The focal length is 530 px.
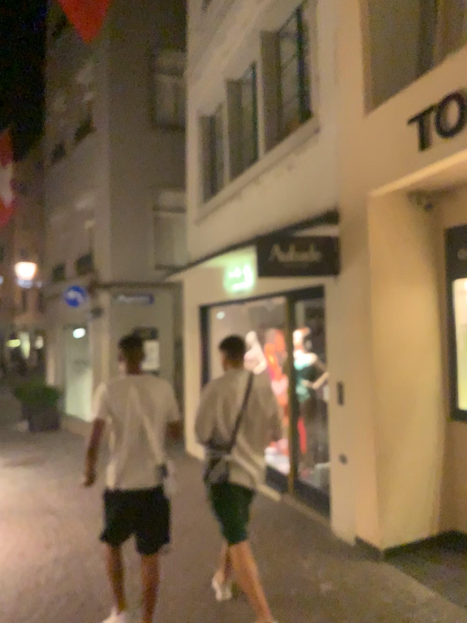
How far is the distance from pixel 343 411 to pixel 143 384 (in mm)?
2200

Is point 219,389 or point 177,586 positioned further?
point 177,586

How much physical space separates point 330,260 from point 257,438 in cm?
194

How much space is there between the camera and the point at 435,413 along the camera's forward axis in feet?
14.3

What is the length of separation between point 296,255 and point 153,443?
2189 mm

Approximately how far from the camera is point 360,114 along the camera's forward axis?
4309mm

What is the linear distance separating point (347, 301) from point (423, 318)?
0.63m

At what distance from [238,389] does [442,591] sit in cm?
196

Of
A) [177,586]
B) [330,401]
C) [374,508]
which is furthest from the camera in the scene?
[330,401]

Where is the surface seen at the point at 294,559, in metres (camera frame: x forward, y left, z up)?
(4.14, -0.48, -1.98)

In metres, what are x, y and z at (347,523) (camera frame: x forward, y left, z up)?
(4.61, -1.00, -1.89)

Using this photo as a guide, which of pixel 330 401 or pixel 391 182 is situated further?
pixel 330 401

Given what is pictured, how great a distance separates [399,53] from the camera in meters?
4.41

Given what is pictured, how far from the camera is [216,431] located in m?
3.26

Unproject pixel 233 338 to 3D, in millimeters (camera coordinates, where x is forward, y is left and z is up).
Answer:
(3434, -6, -217)

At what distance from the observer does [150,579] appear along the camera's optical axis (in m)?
3.17

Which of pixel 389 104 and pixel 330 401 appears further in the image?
pixel 330 401

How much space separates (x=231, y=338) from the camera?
3.43m

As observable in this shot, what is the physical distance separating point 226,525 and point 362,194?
273cm

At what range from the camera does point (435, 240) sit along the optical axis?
14.6ft

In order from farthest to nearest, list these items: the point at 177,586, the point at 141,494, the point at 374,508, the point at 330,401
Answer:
the point at 330,401, the point at 374,508, the point at 177,586, the point at 141,494

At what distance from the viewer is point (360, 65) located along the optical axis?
4285 millimetres

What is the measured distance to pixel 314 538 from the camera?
4609 millimetres
